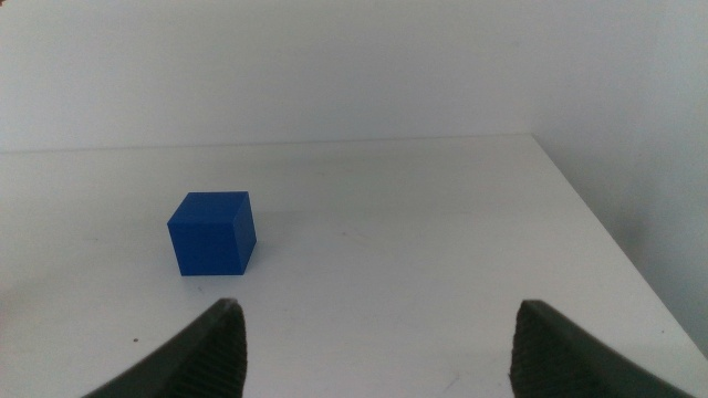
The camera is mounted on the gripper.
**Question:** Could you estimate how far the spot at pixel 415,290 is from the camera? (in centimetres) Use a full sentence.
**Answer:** The range from the camera to the spot at pixel 415,290 is 38.8 centimetres.

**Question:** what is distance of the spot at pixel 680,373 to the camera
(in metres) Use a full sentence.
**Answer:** From the lens, the spot at pixel 680,373 is about 0.311 metres away.

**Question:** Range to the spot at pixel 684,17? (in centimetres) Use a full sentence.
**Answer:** In camera coordinates, the spot at pixel 684,17 has a depth of 54.1 centimetres.

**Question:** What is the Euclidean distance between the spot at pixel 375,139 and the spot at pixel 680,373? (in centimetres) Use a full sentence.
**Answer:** The straight-line distance between the spot at pixel 375,139 and the spot at pixel 680,373 is 42.4 centimetres.

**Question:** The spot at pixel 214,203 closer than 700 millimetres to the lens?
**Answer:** Yes

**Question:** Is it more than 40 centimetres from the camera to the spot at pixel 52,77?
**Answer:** Yes

